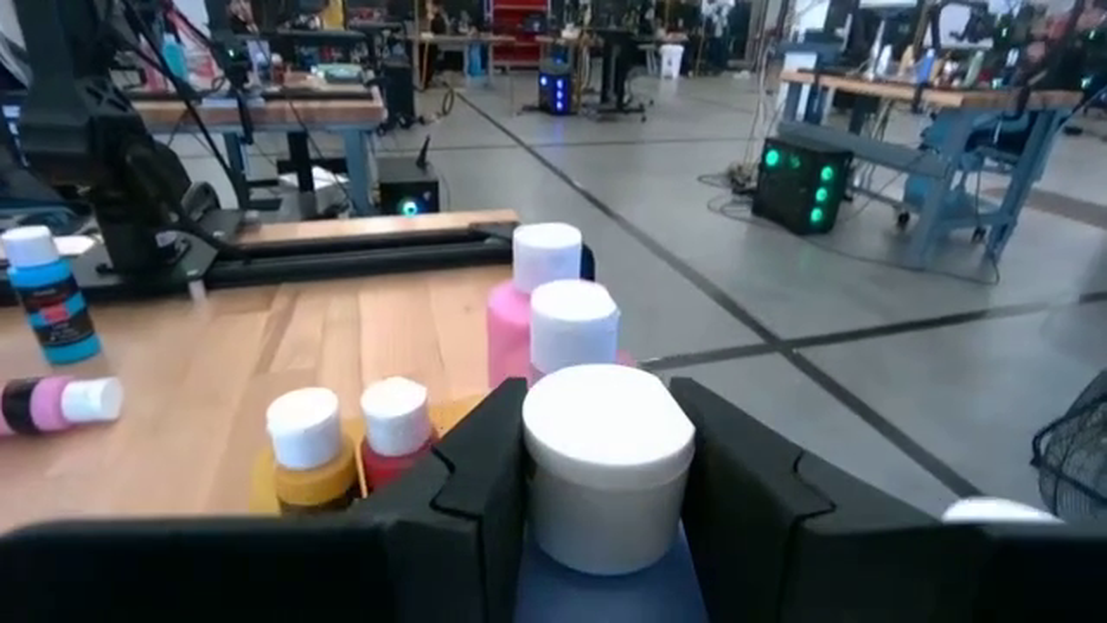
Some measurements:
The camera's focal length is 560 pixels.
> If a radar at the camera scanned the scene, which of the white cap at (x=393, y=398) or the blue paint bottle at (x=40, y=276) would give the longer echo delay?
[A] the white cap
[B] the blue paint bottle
[B] the blue paint bottle
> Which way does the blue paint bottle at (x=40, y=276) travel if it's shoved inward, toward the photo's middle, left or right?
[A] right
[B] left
[A] right
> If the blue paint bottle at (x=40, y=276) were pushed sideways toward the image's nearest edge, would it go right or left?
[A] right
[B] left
[B] left
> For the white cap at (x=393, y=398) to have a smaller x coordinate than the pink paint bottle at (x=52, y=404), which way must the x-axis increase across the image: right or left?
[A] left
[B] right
[A] left
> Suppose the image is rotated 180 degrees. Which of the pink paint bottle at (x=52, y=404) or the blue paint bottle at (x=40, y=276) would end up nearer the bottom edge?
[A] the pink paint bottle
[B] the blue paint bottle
[B] the blue paint bottle
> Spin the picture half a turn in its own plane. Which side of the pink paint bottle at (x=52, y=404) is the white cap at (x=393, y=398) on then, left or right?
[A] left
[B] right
[A] left
